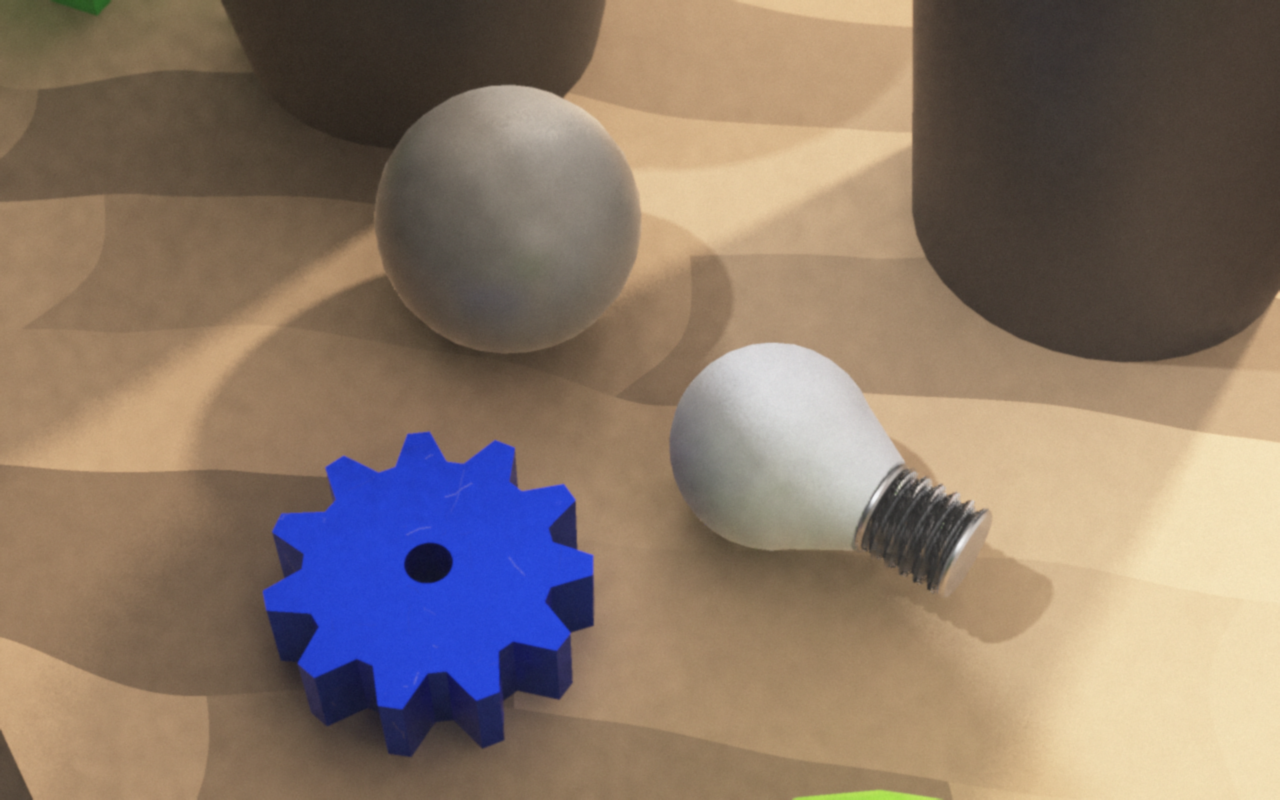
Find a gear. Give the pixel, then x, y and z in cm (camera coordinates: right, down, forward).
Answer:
(431,593), at (-2.8, 2.6, 24.8)

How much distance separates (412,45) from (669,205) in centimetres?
5.0

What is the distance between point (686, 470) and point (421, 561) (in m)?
0.038

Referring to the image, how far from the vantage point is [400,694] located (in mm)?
238

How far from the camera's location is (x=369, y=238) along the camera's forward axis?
1.000ft

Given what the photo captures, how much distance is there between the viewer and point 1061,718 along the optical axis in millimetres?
252

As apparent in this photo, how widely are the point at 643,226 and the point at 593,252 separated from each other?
0.042 metres

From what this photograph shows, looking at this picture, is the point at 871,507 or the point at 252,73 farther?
the point at 252,73

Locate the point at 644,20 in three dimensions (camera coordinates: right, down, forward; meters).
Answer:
(0.001, -0.069, 0.338)

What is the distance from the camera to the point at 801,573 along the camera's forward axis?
0.266m

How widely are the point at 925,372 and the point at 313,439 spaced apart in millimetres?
94

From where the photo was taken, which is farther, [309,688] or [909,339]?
[909,339]

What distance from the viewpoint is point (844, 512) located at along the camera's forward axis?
249 mm

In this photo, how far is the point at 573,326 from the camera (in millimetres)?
274

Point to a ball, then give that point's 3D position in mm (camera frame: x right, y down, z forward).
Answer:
[508,219], at (-18, -25, 260)

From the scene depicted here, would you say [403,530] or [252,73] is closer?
[403,530]

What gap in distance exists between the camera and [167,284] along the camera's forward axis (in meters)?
0.298

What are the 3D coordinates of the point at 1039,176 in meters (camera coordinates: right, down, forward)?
(0.056, -0.031, 0.261)

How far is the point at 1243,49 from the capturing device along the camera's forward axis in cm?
22.9
